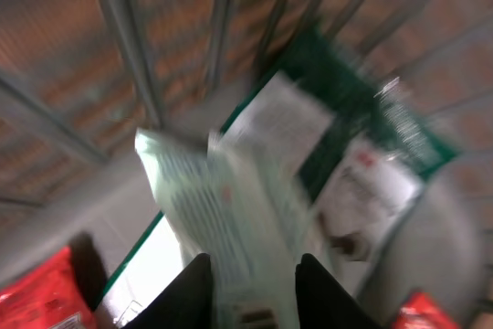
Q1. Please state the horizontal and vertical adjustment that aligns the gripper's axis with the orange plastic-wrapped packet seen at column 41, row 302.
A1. In the gripper's own frame, pointing the fingers straight at the orange plastic-wrapped packet seen at column 41, row 302 calls for a shift of 9.2 cm to the left and 4.0 cm down.

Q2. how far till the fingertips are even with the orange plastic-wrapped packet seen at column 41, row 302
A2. Along where the gripper points, the separation between its tips and the orange plastic-wrapped packet seen at column 41, row 302 is 1.8 cm.

